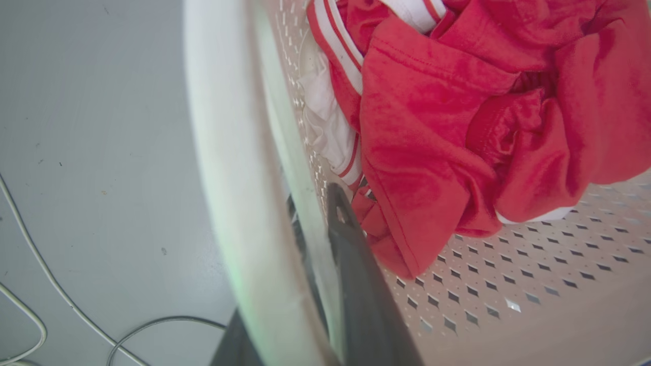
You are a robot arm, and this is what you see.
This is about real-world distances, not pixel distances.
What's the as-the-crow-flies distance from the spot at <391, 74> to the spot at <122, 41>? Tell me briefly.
I'd say 46.2 cm.

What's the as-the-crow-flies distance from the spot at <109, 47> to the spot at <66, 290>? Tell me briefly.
I'd say 44.5 cm.

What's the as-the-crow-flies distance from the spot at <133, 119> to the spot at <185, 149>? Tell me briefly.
I'd say 9.8 cm.

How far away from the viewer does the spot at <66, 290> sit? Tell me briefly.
Maybe 43.8 cm.

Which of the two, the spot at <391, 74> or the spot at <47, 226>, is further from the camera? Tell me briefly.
The more distant is the spot at <47, 226>.

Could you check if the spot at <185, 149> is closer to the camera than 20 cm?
no

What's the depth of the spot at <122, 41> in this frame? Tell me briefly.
The depth is 38.6 cm.

